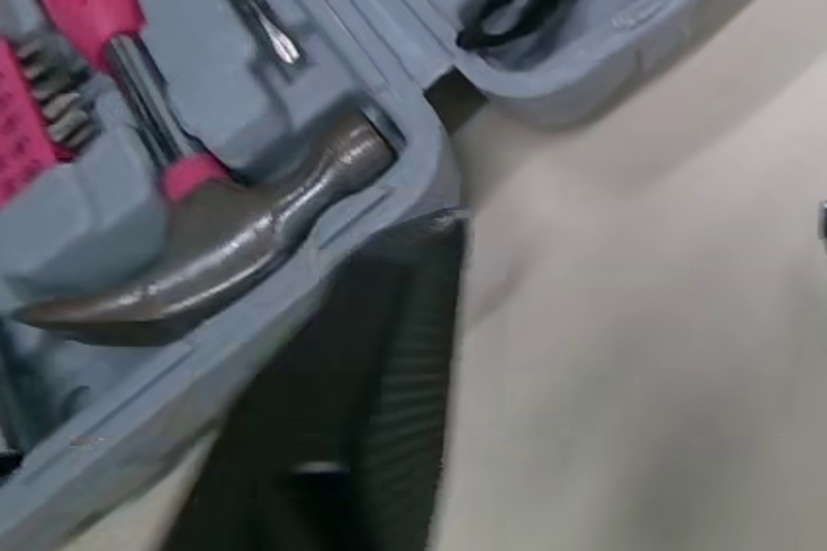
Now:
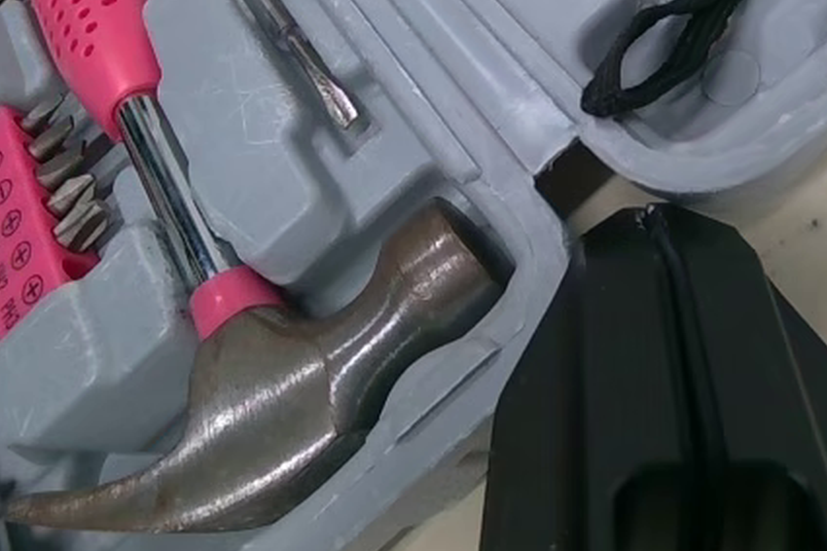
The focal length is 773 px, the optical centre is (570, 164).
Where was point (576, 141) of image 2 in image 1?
[453, 67]
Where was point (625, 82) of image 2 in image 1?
[487, 31]
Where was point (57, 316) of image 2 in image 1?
[52, 188]
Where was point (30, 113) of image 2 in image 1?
[24, 46]
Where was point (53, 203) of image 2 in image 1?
[46, 112]
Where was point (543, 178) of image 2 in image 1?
[431, 91]
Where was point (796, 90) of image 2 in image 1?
[592, 39]
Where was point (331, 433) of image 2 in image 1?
[272, 254]
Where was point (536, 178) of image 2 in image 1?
[425, 90]
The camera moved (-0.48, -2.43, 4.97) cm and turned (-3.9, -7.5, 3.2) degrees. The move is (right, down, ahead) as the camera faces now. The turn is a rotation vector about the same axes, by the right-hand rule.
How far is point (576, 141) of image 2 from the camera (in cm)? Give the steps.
In image 1: (453, 67)
Lens distortion: small
Corrected for the turn = (453, 67) rotated by (3.9, 7.5, -3.2) degrees = (548, 18)
Parallax in y = 18 - 141 = -123 px
Pixels from centre = 18 - 164 = -146 px
Depth = (focal length * move down - pixels from centre * move ahead) / parallax = (773 * (-2.43) - (-146) * 4.97) / (-123) = (-1878.39 - (-725.62)) / (-123) = -1152.77 / (-123) = 9.4 cm
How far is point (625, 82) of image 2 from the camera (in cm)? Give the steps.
In image 1: (487, 31)
Lens distortion: small
Corrected for the turn = (487, 31) rotated by (3.9, 7.5, -3.2) degrees = (579, -21)
Parallax in y = -21 - 82 = -103 px
Pixels from centre = -21 - 164 = -185 px
Depth = (focal length * move down - pixels from centre * move ahead) / parallax = (773 * (-2.43) - (-185) * 4.97) / (-103) = (-1878.39 - (-919.45)) / (-103) = -958.94 / (-103) = 9.3 cm
